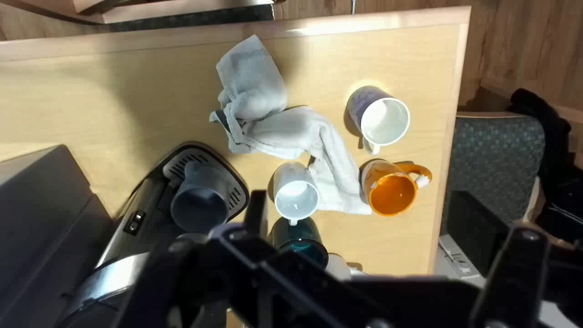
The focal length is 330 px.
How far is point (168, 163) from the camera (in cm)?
59.1
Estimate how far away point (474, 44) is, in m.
1.506
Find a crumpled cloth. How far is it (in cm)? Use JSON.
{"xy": [282, 132], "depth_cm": 54.6}
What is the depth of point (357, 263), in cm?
76.1
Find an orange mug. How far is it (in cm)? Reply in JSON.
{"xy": [391, 191], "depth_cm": 62.4}
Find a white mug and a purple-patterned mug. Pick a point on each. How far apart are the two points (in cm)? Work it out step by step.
White mug: at (296, 195), depth ≈ 59.8 cm
Purple-patterned mug: at (380, 115), depth ≈ 57.5 cm
Offset in the image plane ≈ 20.0 cm
Depth offset = 59.8 - 57.5 = 2.3 cm
Straight-line distance = sqrt(offset in the image plane^2 + depth offset^2) = sqrt(20.0^2 + 2.3^2) = 20.1 cm
